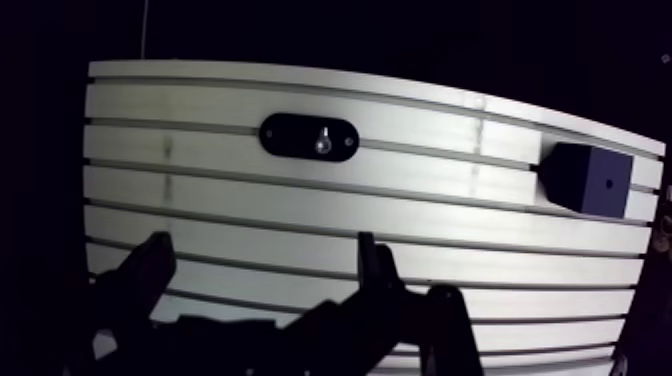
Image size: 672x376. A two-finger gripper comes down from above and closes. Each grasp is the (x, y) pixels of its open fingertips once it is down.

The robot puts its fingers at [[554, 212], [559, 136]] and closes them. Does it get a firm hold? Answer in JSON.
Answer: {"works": false, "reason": "misses"}

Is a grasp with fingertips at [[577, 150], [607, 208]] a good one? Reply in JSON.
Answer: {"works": false, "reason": "too_narrow"}

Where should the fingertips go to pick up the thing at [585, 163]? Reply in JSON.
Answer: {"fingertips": [[591, 217], [594, 142]]}

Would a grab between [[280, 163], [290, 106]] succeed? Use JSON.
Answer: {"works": true}

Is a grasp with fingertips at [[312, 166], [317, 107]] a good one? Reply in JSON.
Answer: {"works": true}

